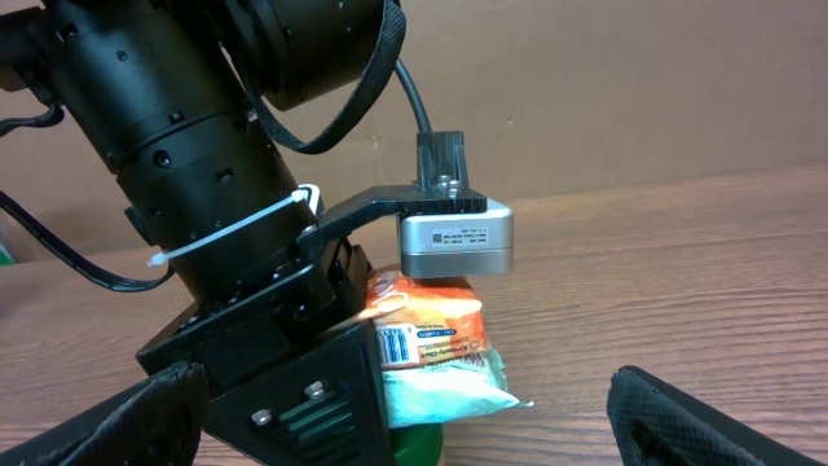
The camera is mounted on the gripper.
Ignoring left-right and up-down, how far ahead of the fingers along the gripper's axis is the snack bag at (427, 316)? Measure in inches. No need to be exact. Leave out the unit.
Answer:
2
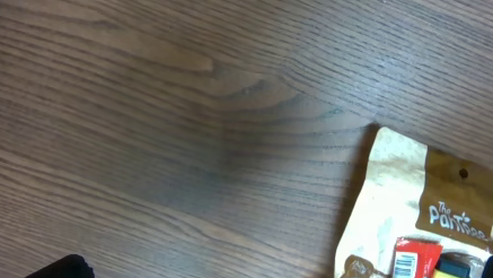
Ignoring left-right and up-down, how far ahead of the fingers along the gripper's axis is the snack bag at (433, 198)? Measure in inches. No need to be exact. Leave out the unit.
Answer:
6
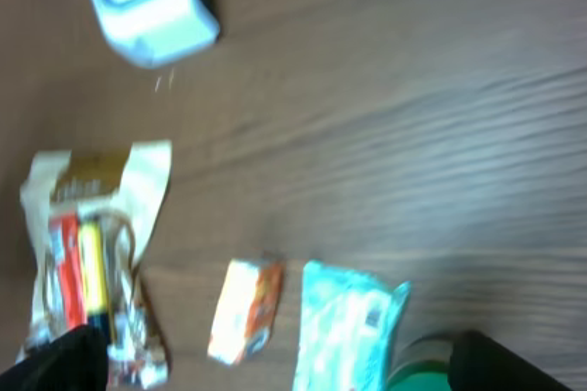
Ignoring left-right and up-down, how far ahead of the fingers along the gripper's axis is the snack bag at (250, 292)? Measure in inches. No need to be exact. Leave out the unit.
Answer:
8
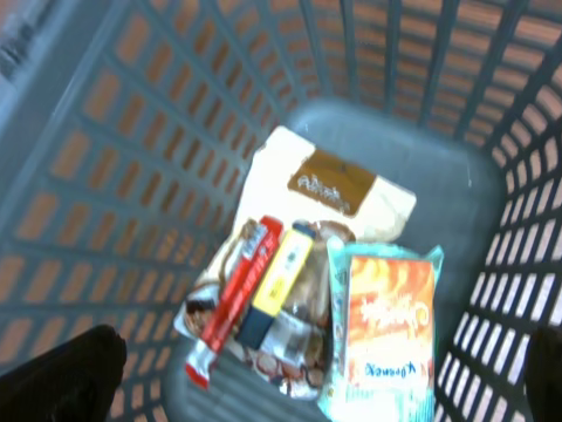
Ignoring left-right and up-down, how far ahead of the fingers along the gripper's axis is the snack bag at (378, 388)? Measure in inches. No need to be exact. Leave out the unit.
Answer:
3
